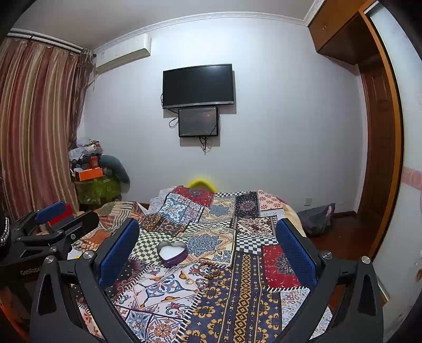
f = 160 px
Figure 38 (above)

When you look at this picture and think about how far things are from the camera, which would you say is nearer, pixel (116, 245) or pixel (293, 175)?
Pixel (116, 245)

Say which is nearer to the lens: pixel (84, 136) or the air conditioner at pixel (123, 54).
The air conditioner at pixel (123, 54)

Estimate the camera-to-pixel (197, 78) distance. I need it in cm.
144 cm

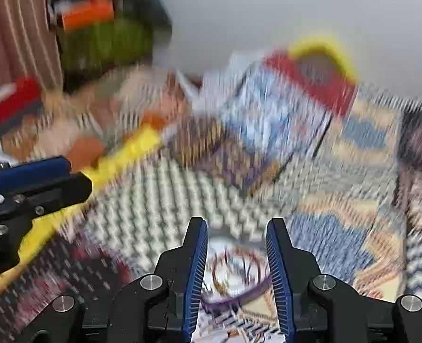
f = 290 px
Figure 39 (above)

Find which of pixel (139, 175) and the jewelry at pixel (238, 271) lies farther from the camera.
Pixel (139, 175)

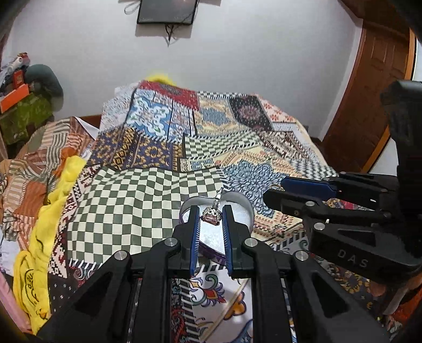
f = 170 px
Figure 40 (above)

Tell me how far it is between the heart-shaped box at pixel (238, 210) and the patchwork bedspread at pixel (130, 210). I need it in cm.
15 cm

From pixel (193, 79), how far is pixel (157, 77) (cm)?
28 cm

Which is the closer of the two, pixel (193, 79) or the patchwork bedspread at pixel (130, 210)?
The patchwork bedspread at pixel (130, 210)

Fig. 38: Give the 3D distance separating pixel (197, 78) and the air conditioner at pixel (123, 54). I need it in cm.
107 cm

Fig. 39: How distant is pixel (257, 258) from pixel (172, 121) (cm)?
72 cm

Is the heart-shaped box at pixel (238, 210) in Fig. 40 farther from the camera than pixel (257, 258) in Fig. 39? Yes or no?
No

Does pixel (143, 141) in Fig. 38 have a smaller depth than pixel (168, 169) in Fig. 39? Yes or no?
No

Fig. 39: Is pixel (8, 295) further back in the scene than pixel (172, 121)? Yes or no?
No

